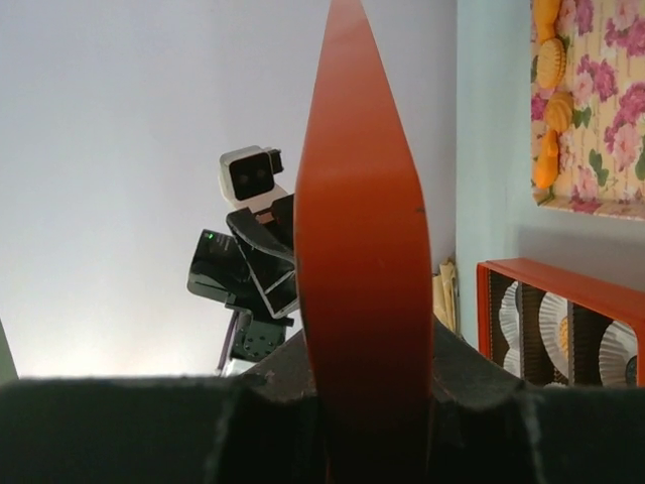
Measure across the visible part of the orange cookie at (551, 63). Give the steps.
Physical size ~ 4.7 cm
Edge pixels: (551, 39), (551, 88)
Apparent size = 88 - 39 = 49 px
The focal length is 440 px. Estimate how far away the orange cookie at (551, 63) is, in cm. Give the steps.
Distance from the camera = focal length * physical size / apparent size = 440 * 4.7 / 49 = 42.2 cm
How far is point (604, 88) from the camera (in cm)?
37.3
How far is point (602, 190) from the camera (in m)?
0.390
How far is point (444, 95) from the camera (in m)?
0.870
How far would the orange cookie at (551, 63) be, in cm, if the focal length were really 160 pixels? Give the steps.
Distance from the camera = focal length * physical size / apparent size = 160 * 4.7 / 49 = 15.3 cm
